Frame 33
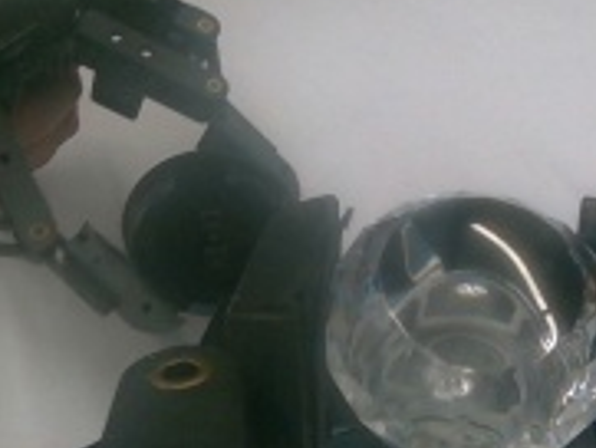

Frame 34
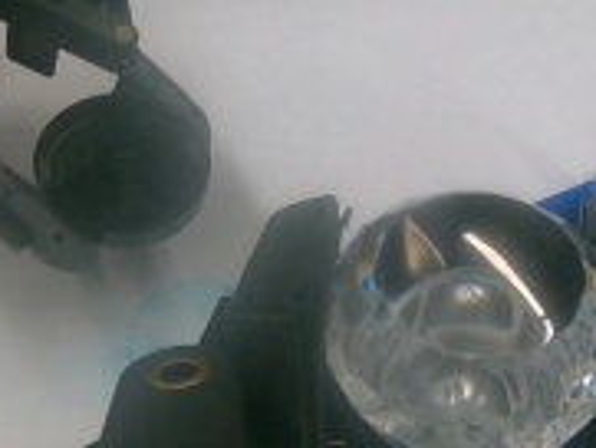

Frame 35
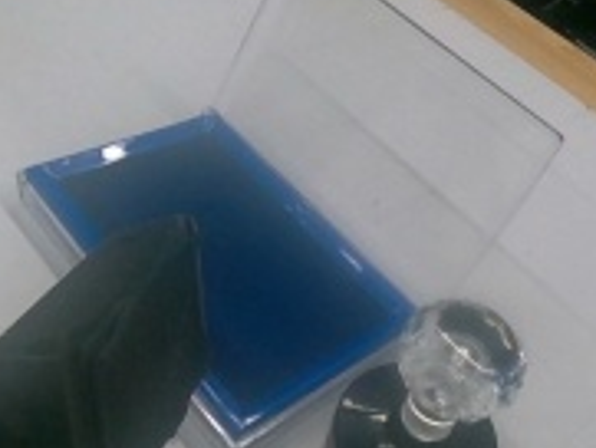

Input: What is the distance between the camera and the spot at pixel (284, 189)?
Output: about 30 cm
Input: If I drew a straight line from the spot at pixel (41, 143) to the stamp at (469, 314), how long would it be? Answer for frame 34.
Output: about 19 cm
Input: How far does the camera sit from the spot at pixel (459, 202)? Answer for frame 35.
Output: about 26 cm
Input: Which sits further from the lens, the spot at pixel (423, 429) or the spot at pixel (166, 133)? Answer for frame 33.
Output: the spot at pixel (166, 133)
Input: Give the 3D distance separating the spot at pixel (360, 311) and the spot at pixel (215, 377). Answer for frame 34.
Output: about 2 cm
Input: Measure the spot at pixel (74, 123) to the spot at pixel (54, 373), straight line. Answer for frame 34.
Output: about 8 cm
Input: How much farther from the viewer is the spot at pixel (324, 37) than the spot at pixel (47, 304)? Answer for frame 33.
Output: about 13 cm
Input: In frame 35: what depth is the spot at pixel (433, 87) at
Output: about 26 cm
